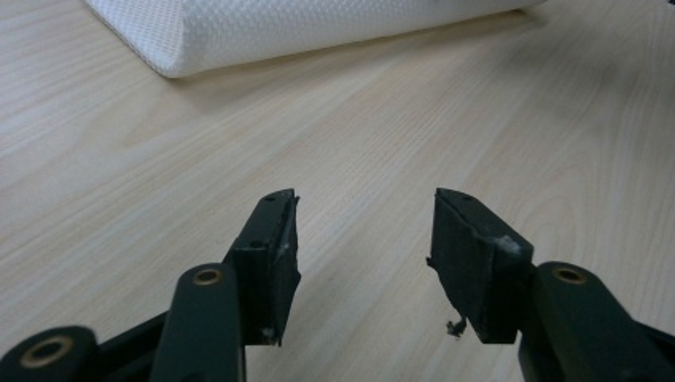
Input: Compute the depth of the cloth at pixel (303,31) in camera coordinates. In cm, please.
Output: It's 20 cm away.
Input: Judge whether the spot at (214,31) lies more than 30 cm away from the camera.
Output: nope
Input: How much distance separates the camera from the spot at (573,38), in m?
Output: 0.29 m.
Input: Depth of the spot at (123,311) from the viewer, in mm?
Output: Its depth is about 122 mm.
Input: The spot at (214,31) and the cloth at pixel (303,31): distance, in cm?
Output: Estimated: 5 cm.
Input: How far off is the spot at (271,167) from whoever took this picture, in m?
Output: The camera is 0.17 m from the spot at (271,167).
